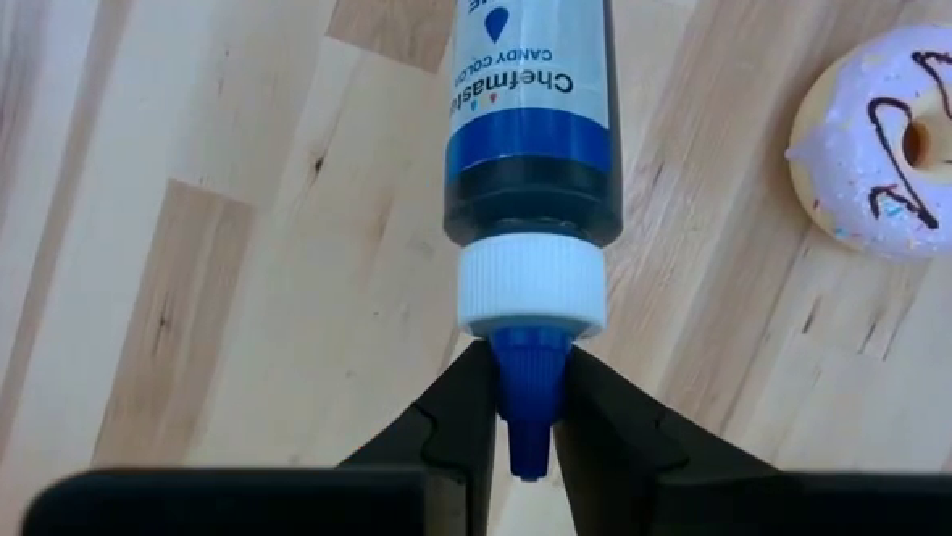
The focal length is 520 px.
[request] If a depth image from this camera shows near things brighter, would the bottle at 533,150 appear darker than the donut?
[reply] no
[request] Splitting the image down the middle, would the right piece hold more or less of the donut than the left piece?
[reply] more
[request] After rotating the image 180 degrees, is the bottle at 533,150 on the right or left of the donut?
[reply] right
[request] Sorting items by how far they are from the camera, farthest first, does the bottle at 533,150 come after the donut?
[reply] yes
